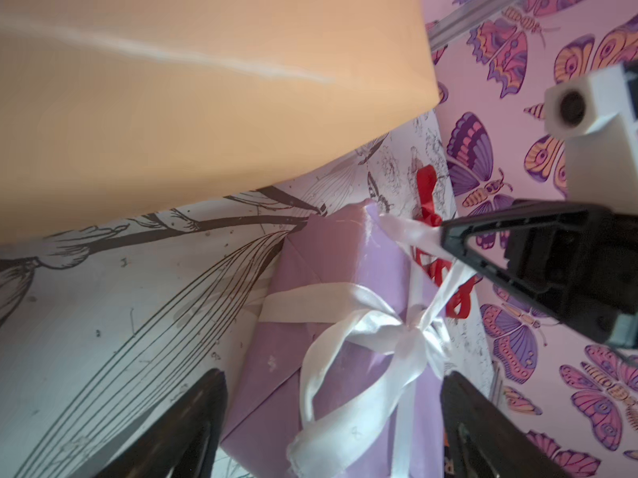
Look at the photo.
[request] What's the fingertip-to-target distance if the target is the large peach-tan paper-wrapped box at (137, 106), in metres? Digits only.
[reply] 0.09
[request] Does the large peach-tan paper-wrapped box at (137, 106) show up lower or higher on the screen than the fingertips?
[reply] higher
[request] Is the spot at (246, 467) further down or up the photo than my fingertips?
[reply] down
